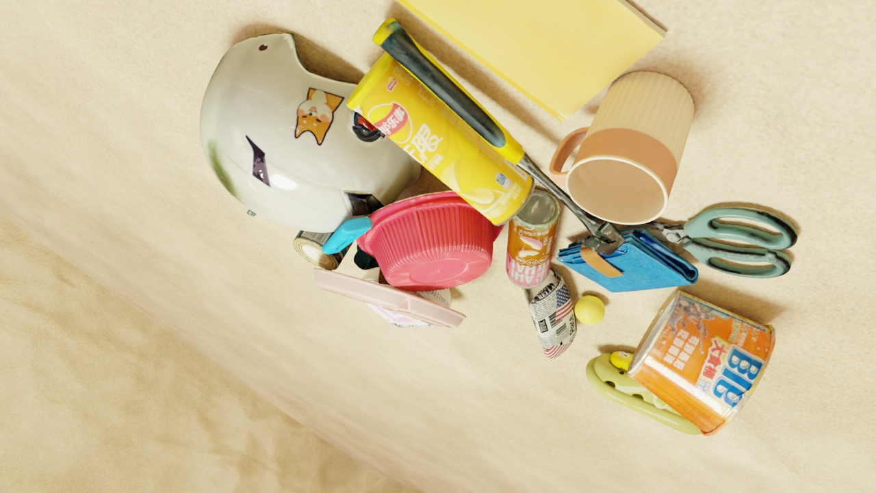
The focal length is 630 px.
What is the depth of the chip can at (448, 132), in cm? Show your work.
Edge pixels: (363, 77), (522, 206)
Actual size parallel to the image plane ~ 22.0 cm
Apparent size = sqrt((522 - 363)**2 + (206 - 77)**2) = 205 px
Distance from the camera = focal length * actual size / apparent size = 630 * 22.0 / 205 = 67.6 cm
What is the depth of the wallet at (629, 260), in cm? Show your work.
Edge pixels: (557, 256), (697, 279)
Actual size parallel to the image plane ~ 16.5 cm
Apparent size = sqrt((697 - 557)**2 + (279 - 256)**2) = 142 px
Distance from the camera = focal length * actual size / apparent size = 630 * 16.5 / 142 = 73.2 cm
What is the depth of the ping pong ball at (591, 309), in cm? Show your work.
Edge pixels: (574, 309), (605, 309)
Actual size parallel to the image plane ~ 4.3 cm
Apparent size = 605 - 574 = 31 px
Distance from the camera = focal length * actual size / apparent size = 630 * 4.3 / 31 = 87.4 cm
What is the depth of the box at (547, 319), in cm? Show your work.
Edge pixels: (552, 269), (553, 358)
Actual size parallel to the image plane ~ 12.4 cm
Apparent size = sqrt((553 - 552)**2 + (358 - 269)**2) = 89 px
Distance from the camera = focal length * actual size / apparent size = 630 * 12.4 / 89 = 87.8 cm
